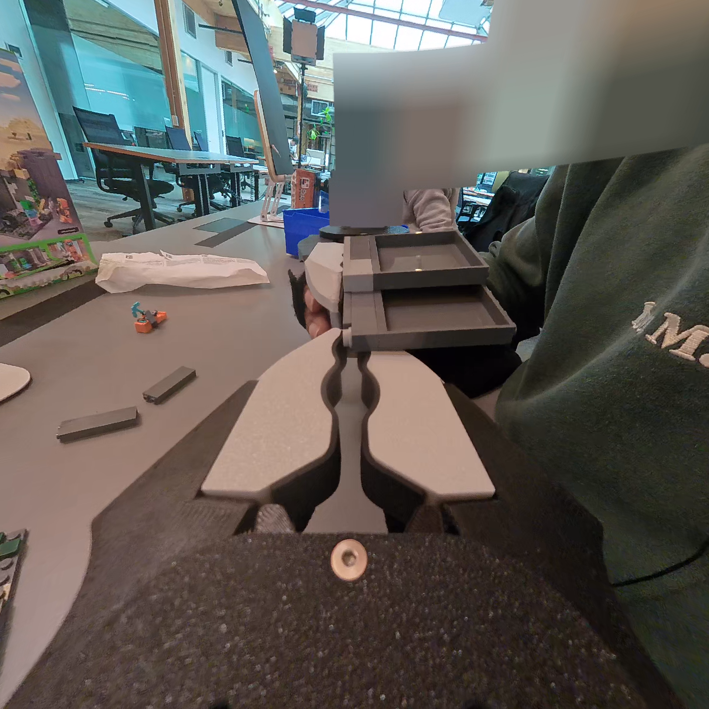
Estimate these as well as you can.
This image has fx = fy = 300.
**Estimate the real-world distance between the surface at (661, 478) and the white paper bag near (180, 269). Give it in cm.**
Around 60.7 cm

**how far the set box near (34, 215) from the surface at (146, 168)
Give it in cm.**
Around 353.7 cm

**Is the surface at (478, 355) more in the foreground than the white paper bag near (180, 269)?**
Yes

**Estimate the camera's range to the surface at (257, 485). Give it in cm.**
Around 6.4 cm

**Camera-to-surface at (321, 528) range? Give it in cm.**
Around 20.3 cm

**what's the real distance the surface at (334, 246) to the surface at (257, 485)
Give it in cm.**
Around 17.5 cm

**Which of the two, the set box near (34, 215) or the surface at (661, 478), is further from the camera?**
The set box near (34, 215)

